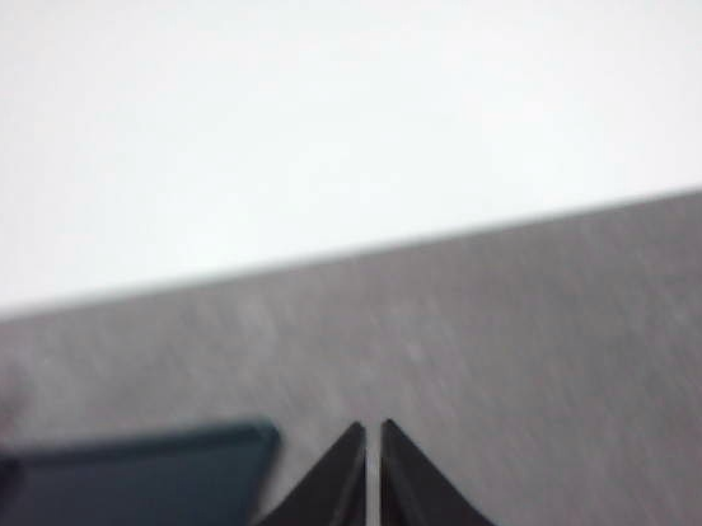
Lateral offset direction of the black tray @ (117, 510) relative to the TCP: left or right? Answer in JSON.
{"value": "left"}
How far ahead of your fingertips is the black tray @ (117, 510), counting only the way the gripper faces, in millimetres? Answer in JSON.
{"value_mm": 201}
